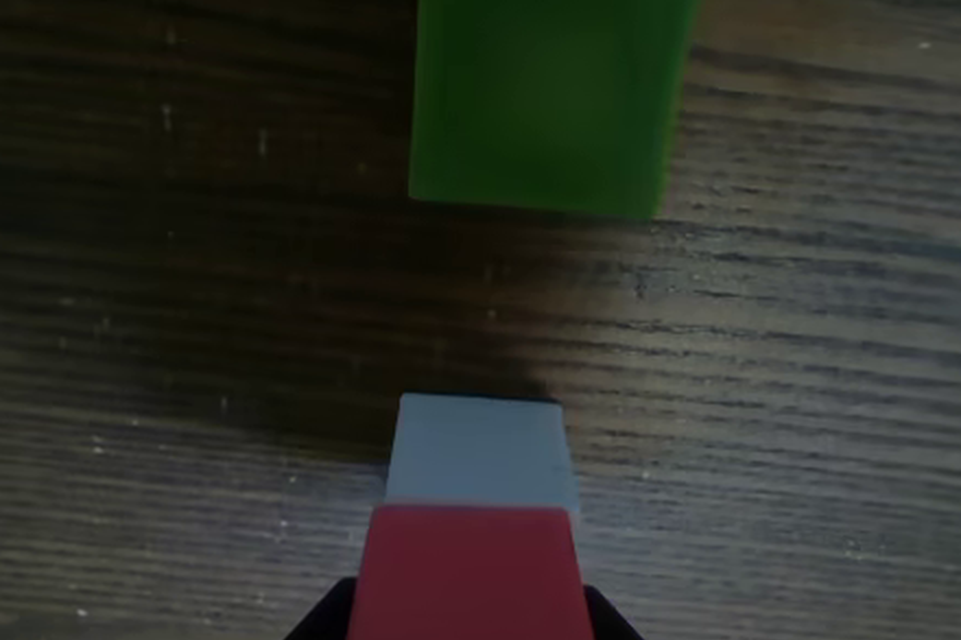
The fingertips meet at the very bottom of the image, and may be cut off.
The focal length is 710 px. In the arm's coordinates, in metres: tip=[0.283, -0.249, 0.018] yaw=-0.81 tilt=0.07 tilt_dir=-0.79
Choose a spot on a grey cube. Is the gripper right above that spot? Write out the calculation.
Grey cube: pixel (479, 451)
Where the gripper would land: (459, 491)
Error right in the picture ≈ 0.002 m
Error up in the picture ≈ 0.018 m
Picture right, in the arm's axes = (cos(yaw), sin(yaw)) = (cos(-0.81), sin(-0.81)) = (0.689, -0.724)
Picture up, in the arm's axes = (-sin(yaw), cos(yaw)) = (0.724, 0.689)
Move = error right × picture right + error up × picture up = 0.002 × (0.689, -0.724) + 0.018 × (0.724, 0.689) = (0.014, 0.011) m
Target = tip + move = (0.283, -0.249) + (0.014, 0.011) = (0.297, -0.238) m
Length of the move = √(0.014² + 0.011²) = 0.018 m
Lined up (within 0.02 m)? 0.018 < 0.02, so yes
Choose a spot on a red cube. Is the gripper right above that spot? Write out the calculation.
Red cube: pixel (472, 621)
Where the gripper would land: (459, 491)
Error right in the picture ≈ 0.002 m
Error up in the picture ≈ 0.016 m (measured in the arm's xy plane; from this camera angle, the point appears below the landing spot)
Picture right, in the arm's axes = (cos(yaw), sin(yaw)) = (cos(-0.81), sin(-0.81)) = (0.689, -0.724)
Picture up, in the arm's axes = (-sin(yaw), cos(yaw)) = (0.724, 0.689)
Move = error right × picture right + error up × picture up = 0.002 × (0.689, -0.724) + 0.016 × (0.724, 0.689) = (0.013, 0.010) m
Target = tip + move = (0.283, -0.249) + (0.013, 0.010) = (0.296, -0.239) m
Length of the move = √(0.013² + 0.010²) = 0.016 m
Lined up (within 0.02 m)? 0.016 < 0.02, so yes
